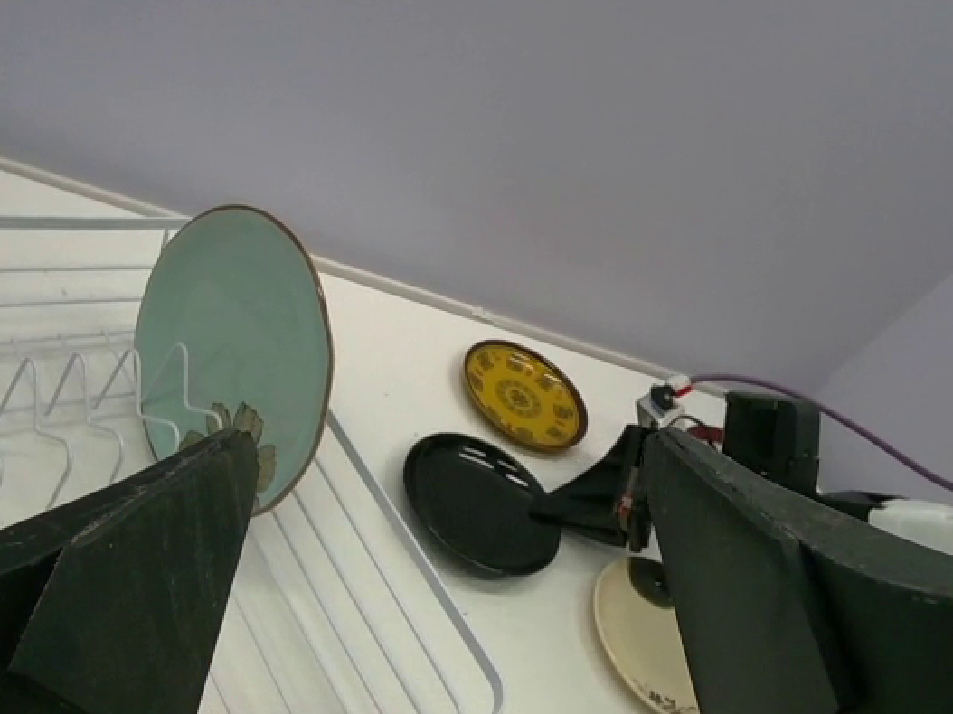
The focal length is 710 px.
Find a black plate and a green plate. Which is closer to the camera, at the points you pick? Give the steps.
Black plate: pixel (469, 492), depth ≈ 61.3 cm
Green plate: pixel (232, 288), depth ≈ 43.8 cm
Compare the depths: 43.8 < 61.3
Closer to the camera: green plate
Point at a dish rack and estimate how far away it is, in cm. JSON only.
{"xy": [353, 676], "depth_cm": 45.2}
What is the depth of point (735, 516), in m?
0.10
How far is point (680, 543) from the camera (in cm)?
12.7
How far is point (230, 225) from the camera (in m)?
0.44
